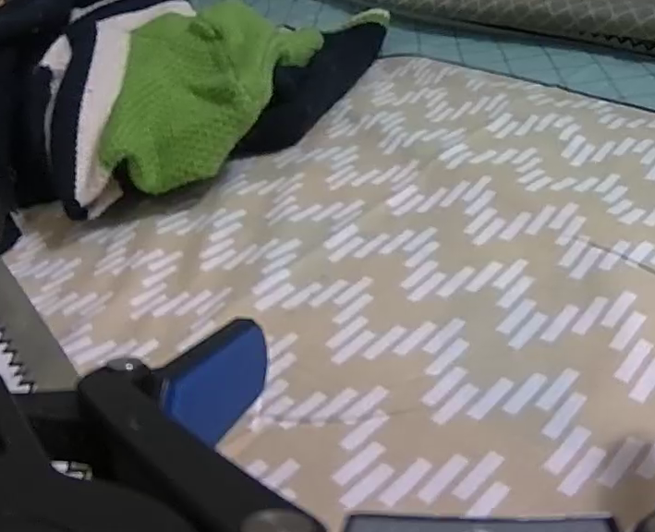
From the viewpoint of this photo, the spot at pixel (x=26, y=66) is 349 mm away.
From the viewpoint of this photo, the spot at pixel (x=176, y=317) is 240 mm away.
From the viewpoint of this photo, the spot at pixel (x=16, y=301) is 265 mm away.
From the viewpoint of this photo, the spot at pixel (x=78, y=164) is 283 mm away.
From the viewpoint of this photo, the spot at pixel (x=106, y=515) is 65 mm away.
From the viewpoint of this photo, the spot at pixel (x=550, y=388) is 185 mm away.
